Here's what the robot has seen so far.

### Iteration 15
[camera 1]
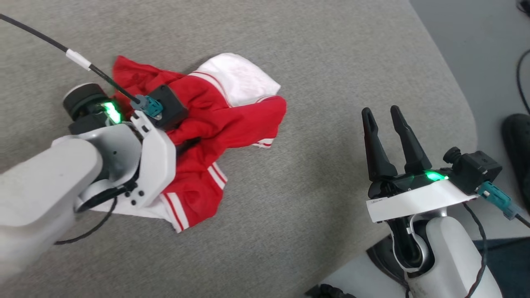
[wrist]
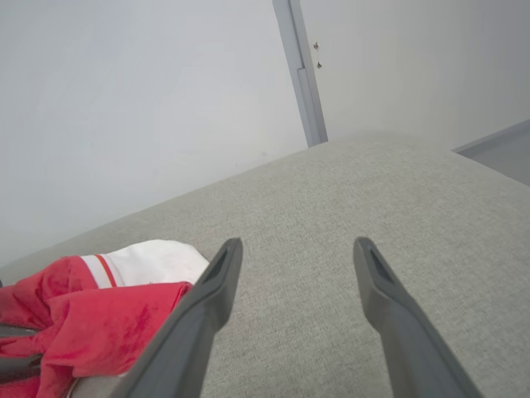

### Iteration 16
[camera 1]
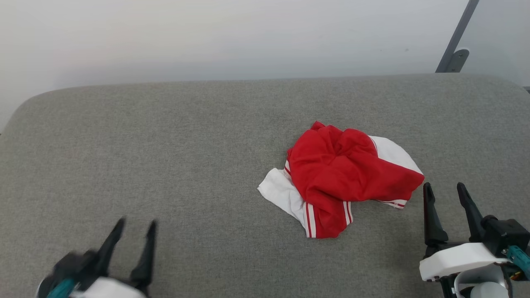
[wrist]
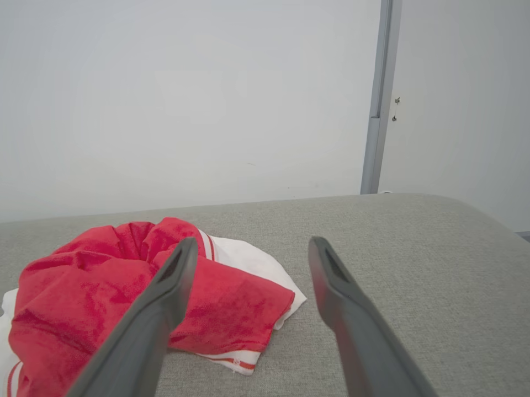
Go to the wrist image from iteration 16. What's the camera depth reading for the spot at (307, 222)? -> Roughly 15 in.
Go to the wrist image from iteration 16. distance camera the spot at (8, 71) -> Maybe 18 in.
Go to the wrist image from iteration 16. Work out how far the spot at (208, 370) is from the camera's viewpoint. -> The depth is 8 in.
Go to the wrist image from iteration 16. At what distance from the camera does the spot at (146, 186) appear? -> Somewhere near 23 in.
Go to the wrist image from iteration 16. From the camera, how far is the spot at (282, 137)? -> 22 in from the camera.
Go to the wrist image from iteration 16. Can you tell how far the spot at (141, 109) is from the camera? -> The depth is 20 in.
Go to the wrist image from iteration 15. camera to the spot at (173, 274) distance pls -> 10 in.
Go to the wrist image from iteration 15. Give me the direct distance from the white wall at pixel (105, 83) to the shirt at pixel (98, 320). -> I get 17 in.
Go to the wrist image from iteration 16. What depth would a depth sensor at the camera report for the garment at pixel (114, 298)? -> Close to 8 in.
